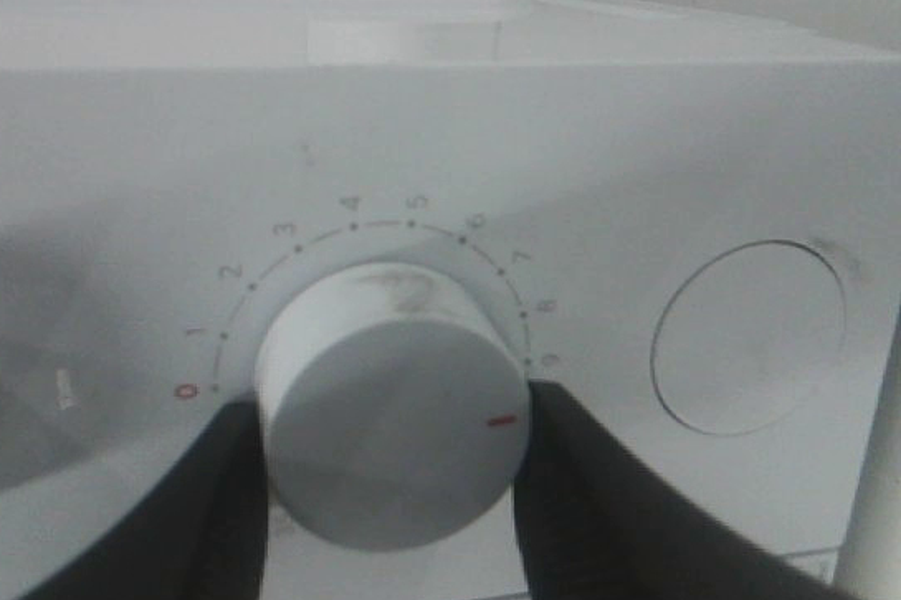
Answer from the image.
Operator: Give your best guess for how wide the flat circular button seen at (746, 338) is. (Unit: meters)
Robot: 0.034 meters
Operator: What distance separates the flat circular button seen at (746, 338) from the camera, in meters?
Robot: 0.134 meters
